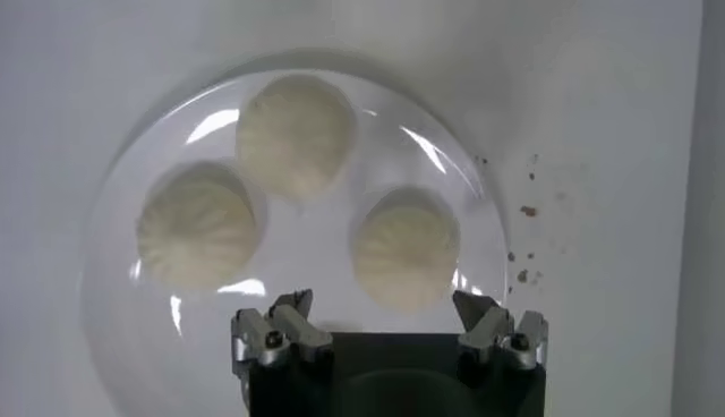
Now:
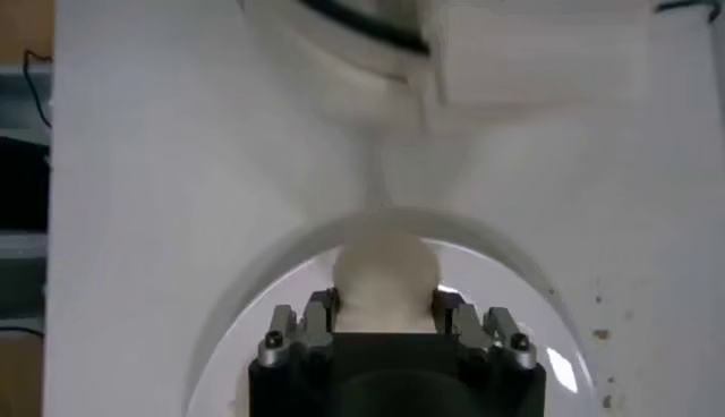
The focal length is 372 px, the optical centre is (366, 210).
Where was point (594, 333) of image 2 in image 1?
[521, 209]
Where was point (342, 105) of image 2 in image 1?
out of view
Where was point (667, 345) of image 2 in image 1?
[594, 229]
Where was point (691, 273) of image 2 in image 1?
[633, 162]
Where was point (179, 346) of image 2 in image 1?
[87, 167]
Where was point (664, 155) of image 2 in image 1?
[631, 32]
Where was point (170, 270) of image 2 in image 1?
[79, 87]
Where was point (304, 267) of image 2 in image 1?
[215, 92]
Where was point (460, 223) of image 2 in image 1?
[395, 77]
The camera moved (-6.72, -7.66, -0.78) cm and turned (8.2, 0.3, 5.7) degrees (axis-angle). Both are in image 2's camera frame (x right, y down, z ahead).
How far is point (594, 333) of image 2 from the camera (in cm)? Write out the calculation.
Match in image 1: (521, 209)
Lens distortion: small
Corrected for the turn = (521, 209) rotated by (-8.2, -0.3, -5.7) degrees = (522, 247)
Parallax in y = 247 - 333 = -86 px
Pixels from centre = 247 - 210 = 37 px
Depth = (focal length * move down - pixels from centre * move ahead) / parallax = (372 * (-7.66) - 37 * (-0.78)) / (-86) = (-2849.52 - (-28.86)) / (-86) = -2820.66 / (-86) = 32.8 cm
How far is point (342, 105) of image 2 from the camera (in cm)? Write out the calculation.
Match in image 1: out of view, so can't triangulate
Depth by eye ≈ 31.6 cm
